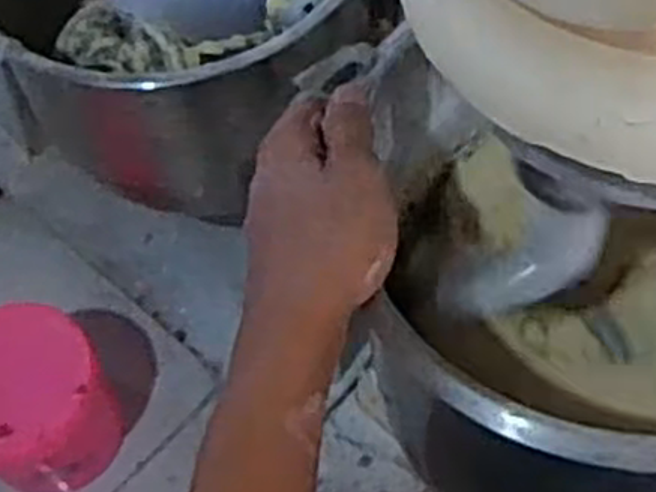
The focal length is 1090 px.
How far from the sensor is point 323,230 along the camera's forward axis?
426mm

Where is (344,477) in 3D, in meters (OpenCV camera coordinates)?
(0.013, 0.176, 0.833)

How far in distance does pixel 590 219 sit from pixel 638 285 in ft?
0.49

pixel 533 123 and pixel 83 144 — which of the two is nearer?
pixel 533 123

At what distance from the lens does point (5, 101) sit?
38.55 inches

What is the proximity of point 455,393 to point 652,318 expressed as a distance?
221mm

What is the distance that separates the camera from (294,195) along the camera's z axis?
44.3 cm

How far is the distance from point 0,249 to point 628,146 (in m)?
0.89

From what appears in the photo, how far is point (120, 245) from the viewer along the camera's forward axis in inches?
37.32

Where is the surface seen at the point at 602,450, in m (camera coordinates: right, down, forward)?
(0.106, 0.079, 0.419)

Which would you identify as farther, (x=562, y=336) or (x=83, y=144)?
(x=83, y=144)

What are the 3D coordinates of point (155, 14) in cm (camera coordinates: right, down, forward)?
(-11.9, -16.0, 75.0)

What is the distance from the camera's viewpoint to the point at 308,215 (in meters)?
0.43

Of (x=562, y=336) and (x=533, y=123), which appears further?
(x=562, y=336)

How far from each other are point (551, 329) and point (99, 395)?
408 millimetres

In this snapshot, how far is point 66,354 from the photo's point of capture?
34.00 inches

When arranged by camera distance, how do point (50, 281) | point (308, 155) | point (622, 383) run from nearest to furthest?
point (308, 155), point (622, 383), point (50, 281)

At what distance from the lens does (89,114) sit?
0.76 m

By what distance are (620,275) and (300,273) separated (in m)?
0.27

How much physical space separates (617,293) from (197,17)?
0.35 m

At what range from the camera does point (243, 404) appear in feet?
1.36

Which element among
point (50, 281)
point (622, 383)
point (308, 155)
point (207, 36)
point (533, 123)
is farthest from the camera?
point (50, 281)

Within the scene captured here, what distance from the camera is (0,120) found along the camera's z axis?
39.00 inches
